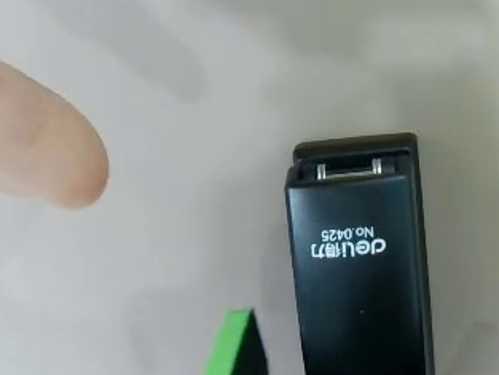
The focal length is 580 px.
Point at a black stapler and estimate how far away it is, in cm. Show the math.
Position in the image: (357, 233)
Opposite edges: (300, 336), (432, 326)
Size in pixels = √((432 - 300)² + (336 - 326)²) = 132 px
Physical size ≈ 3.0 cm
Distance = focal length × physical size / size in pixels = 580 × 3.0 / 132 = 13.2 cm
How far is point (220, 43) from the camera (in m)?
0.151
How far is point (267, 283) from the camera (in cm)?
17.1
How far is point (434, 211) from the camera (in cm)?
15.8
